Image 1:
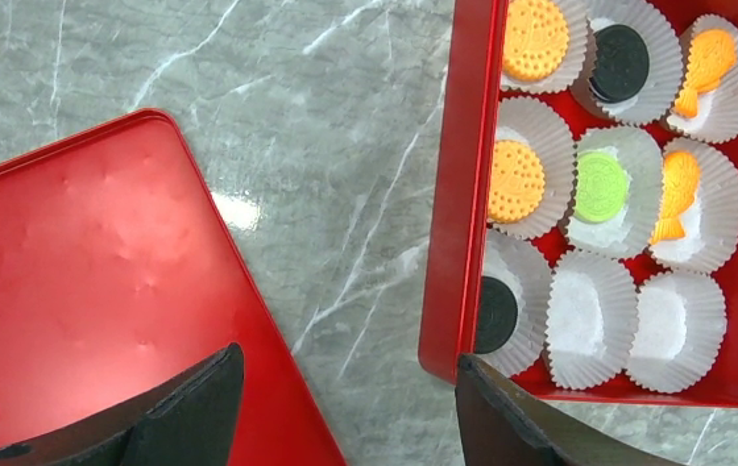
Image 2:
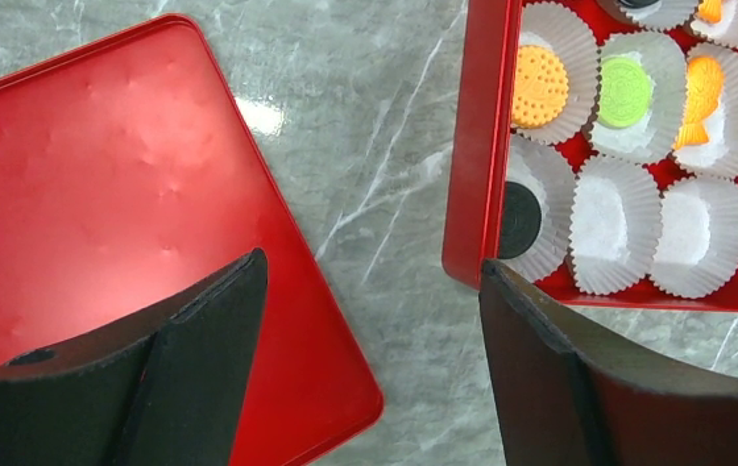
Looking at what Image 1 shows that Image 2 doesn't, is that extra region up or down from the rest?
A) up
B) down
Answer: A
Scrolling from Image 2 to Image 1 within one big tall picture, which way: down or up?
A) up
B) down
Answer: A
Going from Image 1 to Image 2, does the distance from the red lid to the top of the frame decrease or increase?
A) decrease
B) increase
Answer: A
